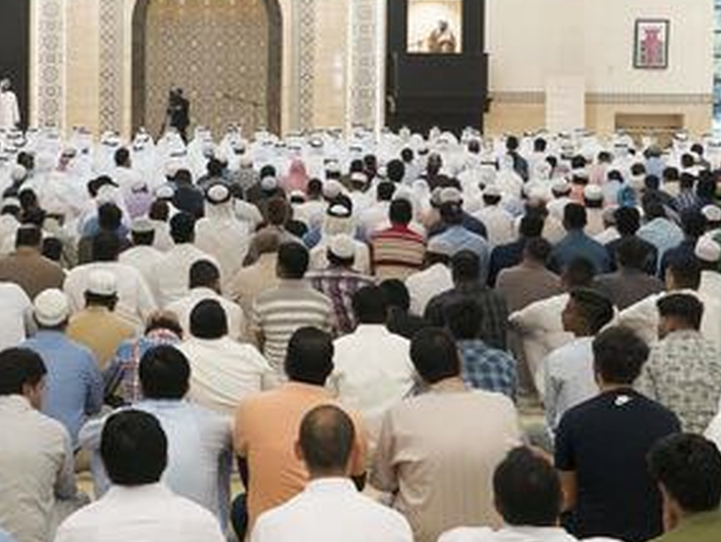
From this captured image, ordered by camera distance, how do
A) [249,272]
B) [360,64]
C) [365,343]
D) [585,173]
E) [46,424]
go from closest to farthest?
[46,424] → [365,343] → [249,272] → [585,173] → [360,64]

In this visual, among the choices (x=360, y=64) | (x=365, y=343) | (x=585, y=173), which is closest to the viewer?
(x=365, y=343)

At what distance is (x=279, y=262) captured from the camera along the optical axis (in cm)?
614

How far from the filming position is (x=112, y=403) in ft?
18.5

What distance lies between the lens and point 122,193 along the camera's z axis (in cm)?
1022

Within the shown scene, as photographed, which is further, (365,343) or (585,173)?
(585,173)

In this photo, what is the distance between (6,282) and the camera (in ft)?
21.8

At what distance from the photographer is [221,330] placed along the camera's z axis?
5147 millimetres

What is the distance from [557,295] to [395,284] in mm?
1195

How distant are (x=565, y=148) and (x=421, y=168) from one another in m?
2.85

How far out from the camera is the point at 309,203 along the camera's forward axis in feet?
29.6

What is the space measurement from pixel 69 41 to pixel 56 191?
1117 centimetres

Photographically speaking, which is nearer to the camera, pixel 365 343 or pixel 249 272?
pixel 365 343

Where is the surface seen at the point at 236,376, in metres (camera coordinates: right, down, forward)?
(-0.42, 0.35, 5.13)

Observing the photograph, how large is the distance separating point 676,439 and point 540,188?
7.31 meters

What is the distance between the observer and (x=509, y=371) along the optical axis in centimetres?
549

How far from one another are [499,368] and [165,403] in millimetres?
1585

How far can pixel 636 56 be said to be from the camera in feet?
68.7

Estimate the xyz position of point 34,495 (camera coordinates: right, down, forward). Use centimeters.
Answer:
(-90, 62, 415)

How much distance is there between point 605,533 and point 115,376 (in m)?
2.07

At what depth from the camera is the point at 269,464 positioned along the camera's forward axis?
4307 mm

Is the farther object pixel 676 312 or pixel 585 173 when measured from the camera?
pixel 585 173

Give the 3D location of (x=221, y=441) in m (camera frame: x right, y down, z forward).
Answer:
(-0.40, 0.48, 4.30)
